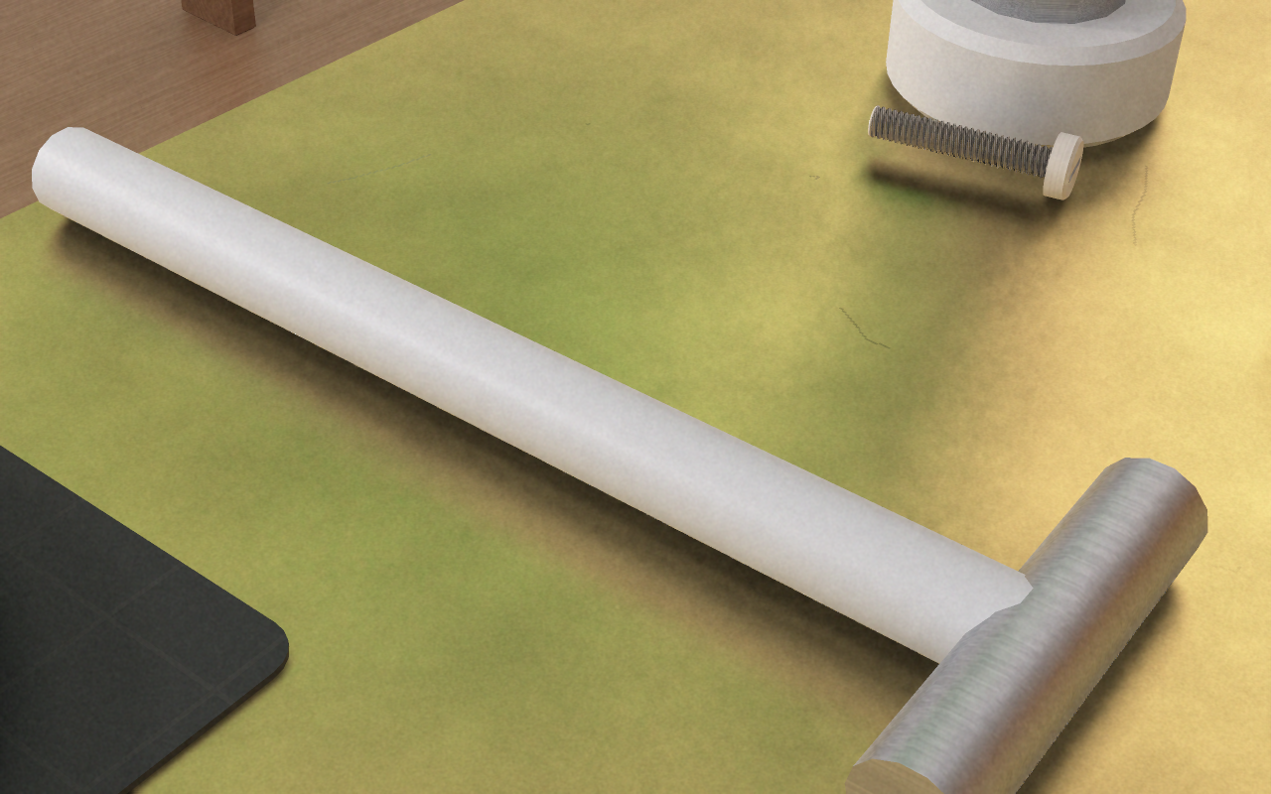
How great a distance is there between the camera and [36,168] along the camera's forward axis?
0.51 metres

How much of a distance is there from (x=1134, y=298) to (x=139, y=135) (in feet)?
6.73

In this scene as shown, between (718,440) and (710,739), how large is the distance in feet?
0.23

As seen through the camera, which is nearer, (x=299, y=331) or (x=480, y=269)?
(x=299, y=331)

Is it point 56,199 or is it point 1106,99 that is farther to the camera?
point 1106,99

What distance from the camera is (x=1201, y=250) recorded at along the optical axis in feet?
1.71

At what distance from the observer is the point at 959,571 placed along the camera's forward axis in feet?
1.25

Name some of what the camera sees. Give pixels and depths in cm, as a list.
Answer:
- bolt (985, 148): 54.1 cm

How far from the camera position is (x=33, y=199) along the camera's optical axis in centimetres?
224.9

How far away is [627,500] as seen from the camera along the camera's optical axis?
42.0 cm

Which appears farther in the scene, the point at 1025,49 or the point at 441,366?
the point at 1025,49

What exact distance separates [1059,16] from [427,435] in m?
0.24

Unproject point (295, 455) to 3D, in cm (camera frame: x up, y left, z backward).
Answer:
(-1.4, 8.2, -44.4)

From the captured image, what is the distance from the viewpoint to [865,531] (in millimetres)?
389

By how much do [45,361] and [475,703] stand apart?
16.4 centimetres

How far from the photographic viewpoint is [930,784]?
336 millimetres

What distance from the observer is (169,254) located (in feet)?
1.59

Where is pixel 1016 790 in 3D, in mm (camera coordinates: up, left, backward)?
(-75, -73, -351)
